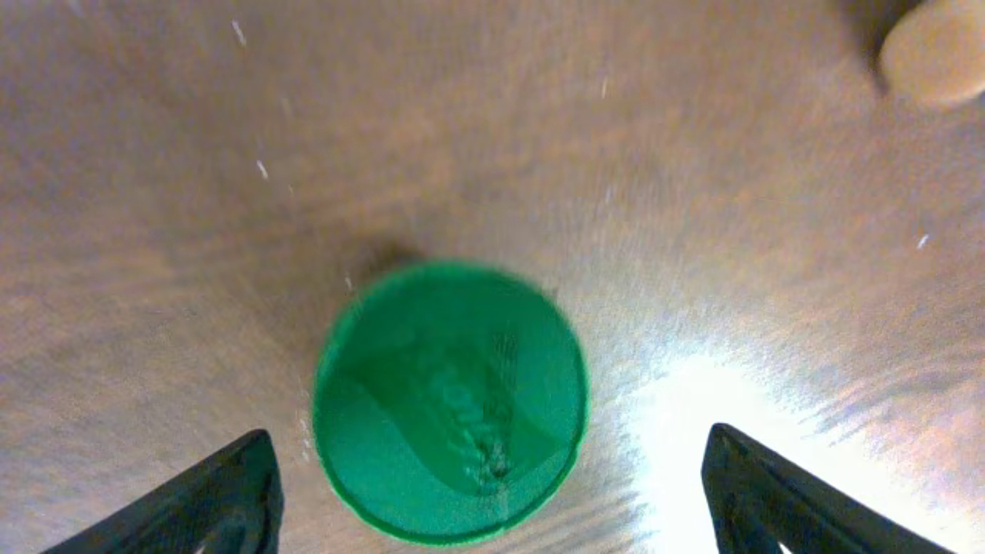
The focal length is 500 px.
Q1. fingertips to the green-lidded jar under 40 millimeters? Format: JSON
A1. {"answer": true}

